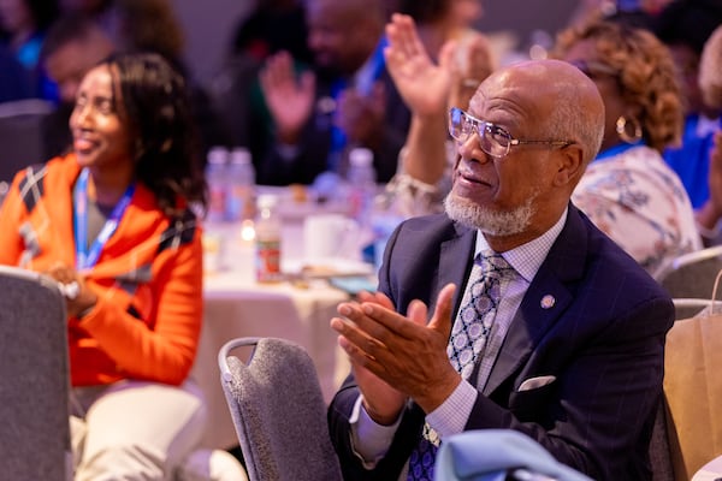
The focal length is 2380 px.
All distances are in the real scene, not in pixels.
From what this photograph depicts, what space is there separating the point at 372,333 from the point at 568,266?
2.27 ft

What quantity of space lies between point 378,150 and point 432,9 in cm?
95

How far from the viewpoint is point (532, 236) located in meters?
4.70

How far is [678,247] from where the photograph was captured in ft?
21.9

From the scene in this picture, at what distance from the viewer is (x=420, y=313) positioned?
13.7 feet

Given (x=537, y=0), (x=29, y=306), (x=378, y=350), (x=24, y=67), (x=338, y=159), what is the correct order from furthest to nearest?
(x=537, y=0) > (x=24, y=67) > (x=338, y=159) > (x=29, y=306) > (x=378, y=350)

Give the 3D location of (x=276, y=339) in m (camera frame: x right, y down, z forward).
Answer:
(-0.17, 0.20, 4.68)

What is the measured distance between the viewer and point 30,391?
522cm

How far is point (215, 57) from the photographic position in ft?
59.0

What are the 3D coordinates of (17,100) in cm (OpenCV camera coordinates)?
(-197, -80, 1363)

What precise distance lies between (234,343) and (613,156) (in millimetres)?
2524

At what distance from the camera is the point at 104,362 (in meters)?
6.40

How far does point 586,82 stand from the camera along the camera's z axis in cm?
470

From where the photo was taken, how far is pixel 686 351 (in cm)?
475

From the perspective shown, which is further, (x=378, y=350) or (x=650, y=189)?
(x=650, y=189)

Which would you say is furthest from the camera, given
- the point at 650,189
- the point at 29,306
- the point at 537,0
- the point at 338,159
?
the point at 537,0

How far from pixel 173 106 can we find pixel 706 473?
10.2ft

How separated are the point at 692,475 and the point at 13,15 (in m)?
11.5

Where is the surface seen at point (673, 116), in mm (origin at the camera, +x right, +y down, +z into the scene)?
(912, -364, 6956)

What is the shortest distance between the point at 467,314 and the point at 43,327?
102 cm

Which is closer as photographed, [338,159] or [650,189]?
[650,189]

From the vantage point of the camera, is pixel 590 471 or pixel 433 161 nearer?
pixel 590 471

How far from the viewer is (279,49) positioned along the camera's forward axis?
49.2 ft
